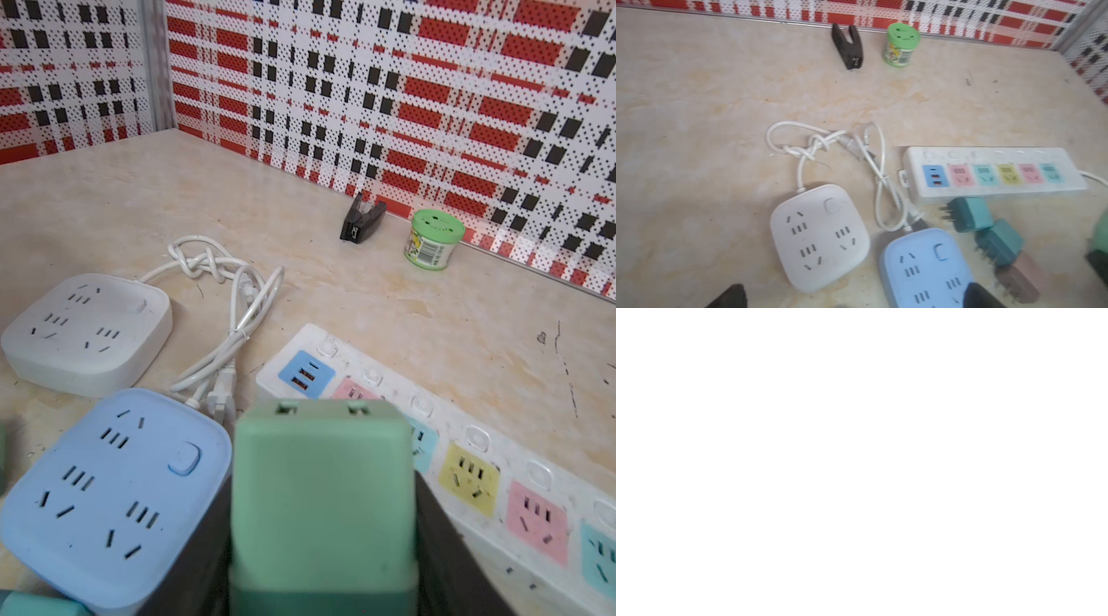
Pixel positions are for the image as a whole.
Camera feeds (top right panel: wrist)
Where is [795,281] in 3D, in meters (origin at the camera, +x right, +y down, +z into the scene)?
(-0.066, 0.120, 0.220)

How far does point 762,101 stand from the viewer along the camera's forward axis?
1.226 ft

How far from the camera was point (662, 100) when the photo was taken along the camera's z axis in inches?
13.15

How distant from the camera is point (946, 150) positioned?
0.359 m

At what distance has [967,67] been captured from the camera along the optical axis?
0.554 metres

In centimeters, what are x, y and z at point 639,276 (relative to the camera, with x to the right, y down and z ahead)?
(-22.8, 11.7, 21.9)

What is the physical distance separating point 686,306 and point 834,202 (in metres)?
0.177

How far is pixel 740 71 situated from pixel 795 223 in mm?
288

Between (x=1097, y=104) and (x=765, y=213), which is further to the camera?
(x=1097, y=104)

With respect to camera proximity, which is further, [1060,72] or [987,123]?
[1060,72]

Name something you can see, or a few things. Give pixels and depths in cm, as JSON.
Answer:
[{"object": "white socket block", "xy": [818, 237], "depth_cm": 24.7}, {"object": "blue socket block", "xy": [921, 280], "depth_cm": 24.5}, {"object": "white power strip", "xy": [991, 172], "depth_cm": 35.1}]

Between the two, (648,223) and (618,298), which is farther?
(648,223)

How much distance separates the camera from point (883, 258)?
0.829 feet

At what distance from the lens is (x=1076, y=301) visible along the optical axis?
0.991 feet

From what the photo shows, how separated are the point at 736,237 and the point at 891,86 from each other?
1.180 feet

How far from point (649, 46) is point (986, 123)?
62.1 cm

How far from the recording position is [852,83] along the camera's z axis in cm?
44.3

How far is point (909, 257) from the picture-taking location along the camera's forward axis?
0.257m
